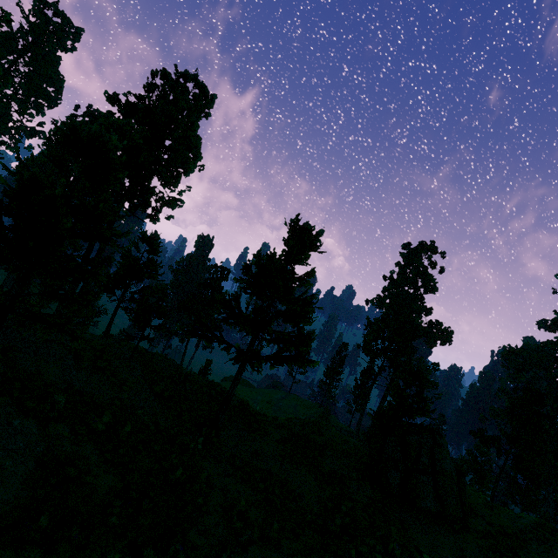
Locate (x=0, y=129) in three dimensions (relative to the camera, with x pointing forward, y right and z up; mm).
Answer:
(63969, -63869, 34283)

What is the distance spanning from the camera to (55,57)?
2434 inches

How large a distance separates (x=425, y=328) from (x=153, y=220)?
47770 mm

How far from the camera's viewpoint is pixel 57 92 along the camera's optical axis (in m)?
63.8

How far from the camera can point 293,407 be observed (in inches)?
2470

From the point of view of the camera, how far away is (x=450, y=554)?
11.0 m

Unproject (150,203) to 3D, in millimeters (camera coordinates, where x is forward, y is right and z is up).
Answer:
(25484, -11747, 6889)

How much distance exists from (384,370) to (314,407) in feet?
75.1

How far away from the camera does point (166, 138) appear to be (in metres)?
24.4

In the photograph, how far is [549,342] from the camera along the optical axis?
196 ft

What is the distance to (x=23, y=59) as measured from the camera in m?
58.7

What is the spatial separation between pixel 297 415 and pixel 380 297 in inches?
1197

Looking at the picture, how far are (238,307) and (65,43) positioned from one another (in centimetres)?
8770

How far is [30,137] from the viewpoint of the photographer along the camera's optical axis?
202 ft

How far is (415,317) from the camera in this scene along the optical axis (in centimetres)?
4897

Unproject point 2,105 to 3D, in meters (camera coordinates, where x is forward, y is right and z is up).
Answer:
(61.59, -61.11, 38.40)
